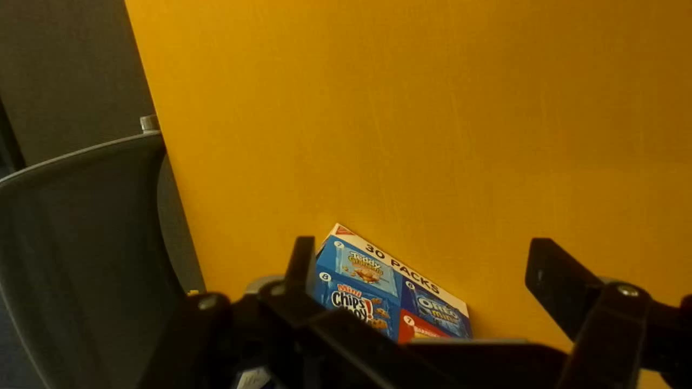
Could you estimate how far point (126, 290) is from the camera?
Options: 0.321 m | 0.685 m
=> 0.685 m
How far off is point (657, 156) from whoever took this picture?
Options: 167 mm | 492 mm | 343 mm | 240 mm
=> 492 mm
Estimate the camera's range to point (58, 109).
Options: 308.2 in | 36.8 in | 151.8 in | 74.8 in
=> 74.8 in
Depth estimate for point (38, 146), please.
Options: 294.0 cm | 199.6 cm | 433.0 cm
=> 199.6 cm
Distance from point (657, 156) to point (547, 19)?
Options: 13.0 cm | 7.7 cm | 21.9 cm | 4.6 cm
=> 21.9 cm
